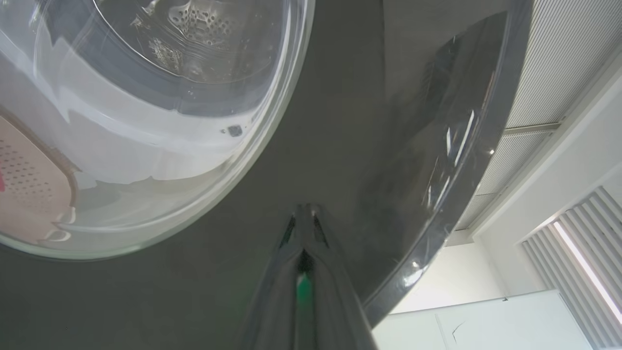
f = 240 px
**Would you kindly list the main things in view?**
There is a clear container, a pinkish item with small holes, a dark surface with a shiny curved edge, gripper jaws, a whiteboard-like panel and a white ceiling area with slats.

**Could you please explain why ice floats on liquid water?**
Ice floats because water expands as it freezes, making ice less dense than liquid water.

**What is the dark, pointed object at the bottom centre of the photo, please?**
The gripper's jaws.

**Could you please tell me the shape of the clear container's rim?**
Rounded, like a curve.

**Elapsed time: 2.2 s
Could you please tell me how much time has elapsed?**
2.2 seconds.

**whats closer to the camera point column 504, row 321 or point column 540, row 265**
point column 504, row 321

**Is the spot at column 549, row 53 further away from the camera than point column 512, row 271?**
Nope

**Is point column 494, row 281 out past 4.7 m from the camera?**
Nope

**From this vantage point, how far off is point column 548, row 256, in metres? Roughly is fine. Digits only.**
1.9

